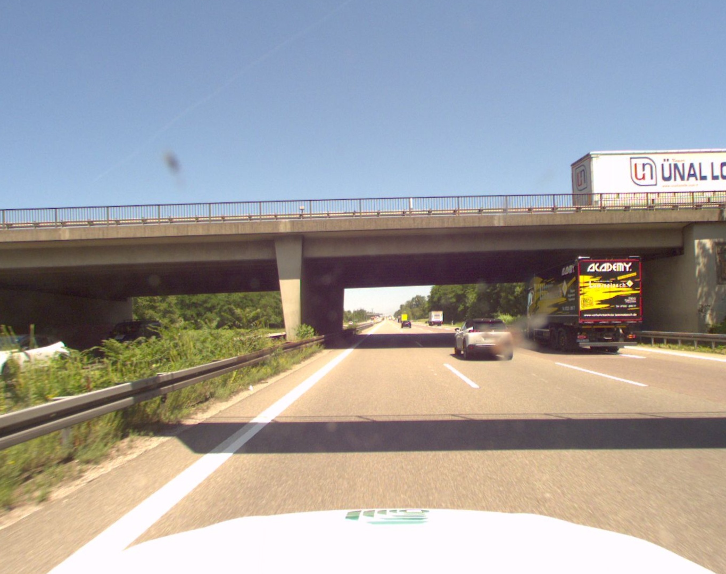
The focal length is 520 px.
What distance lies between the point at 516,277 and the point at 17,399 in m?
43.8

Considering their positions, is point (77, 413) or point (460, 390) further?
point (460, 390)

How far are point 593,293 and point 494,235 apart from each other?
328 inches

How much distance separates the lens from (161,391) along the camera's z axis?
7657mm

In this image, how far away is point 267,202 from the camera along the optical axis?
25881 millimetres

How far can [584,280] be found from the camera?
19.8 metres

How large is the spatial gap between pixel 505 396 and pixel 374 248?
17.9 meters

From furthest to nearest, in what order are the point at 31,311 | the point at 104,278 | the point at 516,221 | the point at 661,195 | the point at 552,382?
the point at 31,311 > the point at 104,278 > the point at 661,195 > the point at 516,221 > the point at 552,382

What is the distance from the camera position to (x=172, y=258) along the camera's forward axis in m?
26.9

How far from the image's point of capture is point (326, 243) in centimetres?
2705

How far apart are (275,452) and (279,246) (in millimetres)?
21167

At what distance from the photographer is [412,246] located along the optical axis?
89.2 ft

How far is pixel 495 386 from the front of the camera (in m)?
11.4

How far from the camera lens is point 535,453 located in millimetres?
5676

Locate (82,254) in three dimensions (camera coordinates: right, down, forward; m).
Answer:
(-14.08, -1.58, 26.63)

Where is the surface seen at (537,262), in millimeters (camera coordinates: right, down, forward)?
(12132, -1649, 35576)

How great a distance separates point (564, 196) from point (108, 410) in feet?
98.4

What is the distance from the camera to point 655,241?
2740cm

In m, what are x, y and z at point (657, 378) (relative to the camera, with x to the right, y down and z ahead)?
(7.21, 2.23, 12.31)

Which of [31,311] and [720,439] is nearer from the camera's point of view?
[720,439]

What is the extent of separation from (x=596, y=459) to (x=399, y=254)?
72.2 feet

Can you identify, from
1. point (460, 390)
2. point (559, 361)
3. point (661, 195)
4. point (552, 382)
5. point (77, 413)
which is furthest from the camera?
point (661, 195)

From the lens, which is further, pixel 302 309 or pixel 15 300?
pixel 15 300
